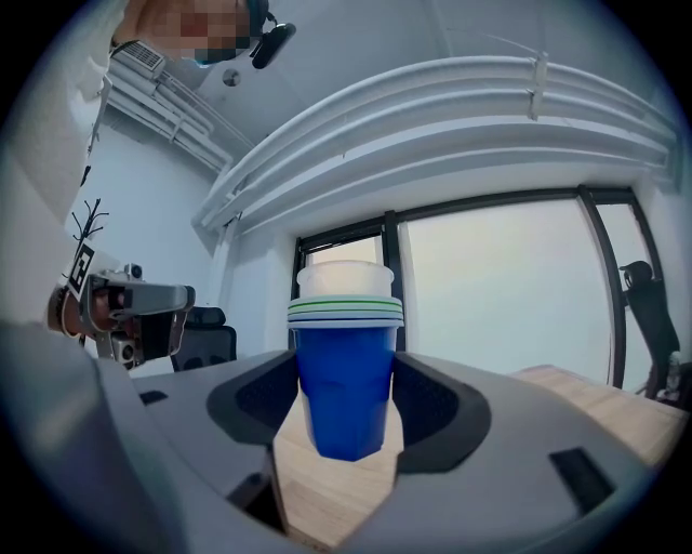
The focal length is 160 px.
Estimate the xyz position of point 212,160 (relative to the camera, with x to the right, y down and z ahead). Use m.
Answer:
(-1.613, -1.317, 1.386)

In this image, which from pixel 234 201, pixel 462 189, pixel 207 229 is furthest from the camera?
pixel 207 229

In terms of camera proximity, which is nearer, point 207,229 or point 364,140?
point 364,140

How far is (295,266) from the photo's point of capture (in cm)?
148.6

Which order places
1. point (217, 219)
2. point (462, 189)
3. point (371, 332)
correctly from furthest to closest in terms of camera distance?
point (217, 219), point (462, 189), point (371, 332)

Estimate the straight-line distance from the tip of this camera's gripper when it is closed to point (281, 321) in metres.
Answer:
1.335

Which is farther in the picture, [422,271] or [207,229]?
[207,229]

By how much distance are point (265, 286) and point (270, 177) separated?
0.840 m

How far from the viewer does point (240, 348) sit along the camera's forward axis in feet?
3.986

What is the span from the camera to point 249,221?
5.226 feet

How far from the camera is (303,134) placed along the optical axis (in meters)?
0.758

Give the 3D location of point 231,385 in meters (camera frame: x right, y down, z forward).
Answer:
(-0.044, 0.044, 0.047)

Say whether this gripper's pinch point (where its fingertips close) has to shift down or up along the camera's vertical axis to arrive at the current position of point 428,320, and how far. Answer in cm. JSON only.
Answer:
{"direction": "down", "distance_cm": 26.5}

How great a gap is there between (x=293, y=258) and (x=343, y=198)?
0.746 m

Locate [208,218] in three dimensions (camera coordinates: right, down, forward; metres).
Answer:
(-1.629, -0.617, 1.514)

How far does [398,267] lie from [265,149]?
1.139 m

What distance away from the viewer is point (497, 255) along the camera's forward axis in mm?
817

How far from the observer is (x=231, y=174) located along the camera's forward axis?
96.1cm

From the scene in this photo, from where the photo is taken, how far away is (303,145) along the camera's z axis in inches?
57.04

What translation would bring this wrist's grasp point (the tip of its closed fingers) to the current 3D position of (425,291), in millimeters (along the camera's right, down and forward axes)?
(519, 84, 897)

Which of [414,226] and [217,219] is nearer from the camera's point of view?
[414,226]

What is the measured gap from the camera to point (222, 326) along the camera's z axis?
1.017 m

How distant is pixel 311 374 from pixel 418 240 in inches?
46.92

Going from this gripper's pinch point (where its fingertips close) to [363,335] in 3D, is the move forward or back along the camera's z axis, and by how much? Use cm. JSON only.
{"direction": "back", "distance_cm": 3.6}

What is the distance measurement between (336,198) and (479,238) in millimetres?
1026

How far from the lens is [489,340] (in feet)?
2.415

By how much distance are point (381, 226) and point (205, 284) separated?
201.8 cm
